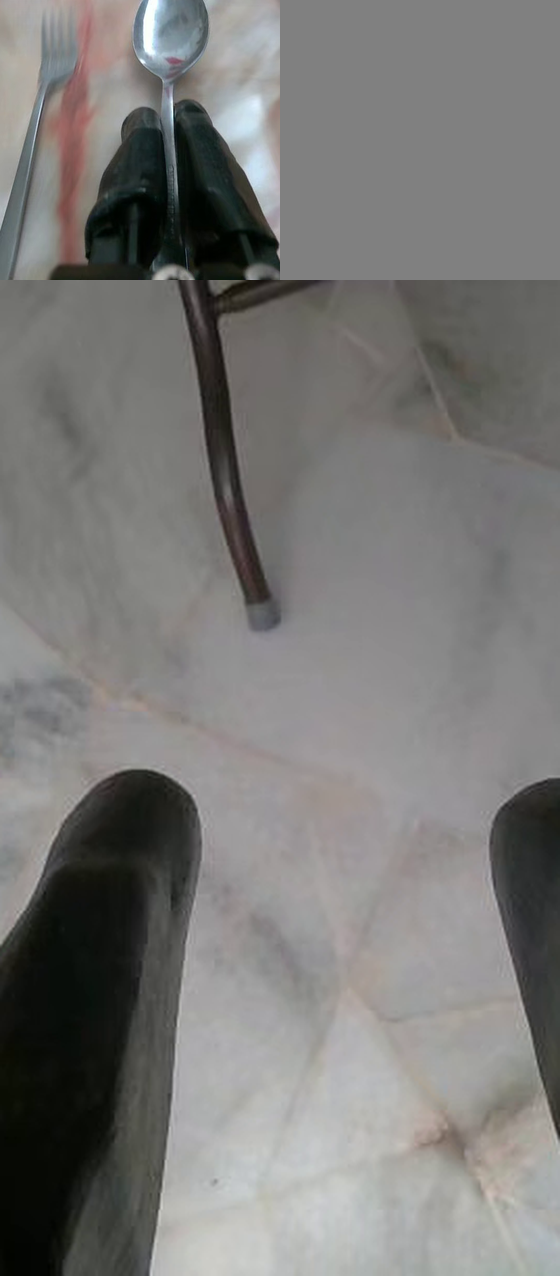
**Camera-to-spot at pixel <98, 133> range?**
About 0.112 m.

**Is it the spot at pixel <178, 118> or the polished steel spoon seen at <170, 35> that's closer to the camera?**
The spot at pixel <178, 118> is closer.

**Is the gap between the camera and the spot at pixel <198, 78> smaller than 0.05 m? True or false?**
False

**What's the range from the camera to the spot at pixel <116, 78>?**
I'd estimate 0.127 m.

**How distant is the spot at pixel <124, 122> from the polished steel spoon seen at <170, 35>?**
It comes to 0.054 m.

**Could you estimate how far the spot at pixel <124, 122> is from the camera?**
Looks like 0.107 m.

**Any idea how far the spot at pixel <207, 36> is from the spot at pixel <9, 174>?**
About 0.119 m apart.

